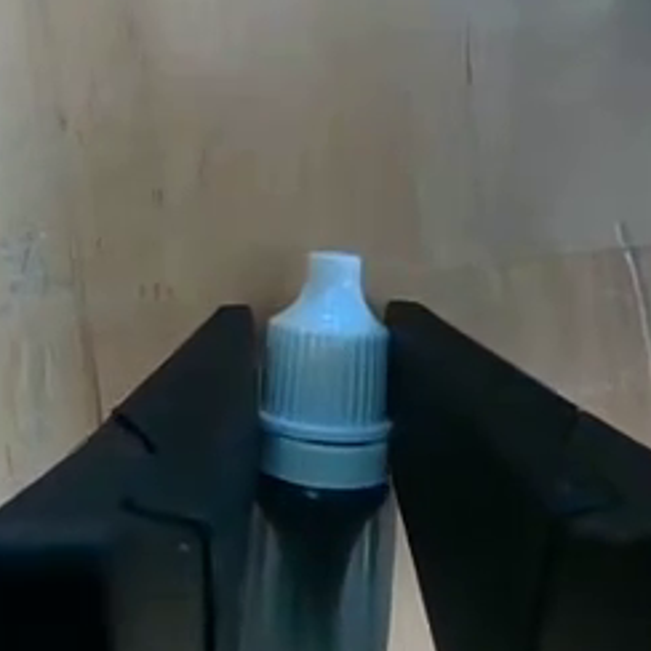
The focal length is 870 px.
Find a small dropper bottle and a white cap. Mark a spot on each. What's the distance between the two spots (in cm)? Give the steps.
Small dropper bottle: at (321, 569), depth ≈ 9.2 cm
White cap: at (326, 340), depth ≈ 9.3 cm
Gap in the image plane ≈ 2.4 cm
Depth gap = 9.3 - 9.2 = 0.1 cm
Distance = √(gap in the image plane² + depth gap²) = √(2.4² + 0.1²) = 2.4 cm
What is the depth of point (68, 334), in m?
0.112
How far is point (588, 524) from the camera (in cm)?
5.7
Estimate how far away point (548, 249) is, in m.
0.107
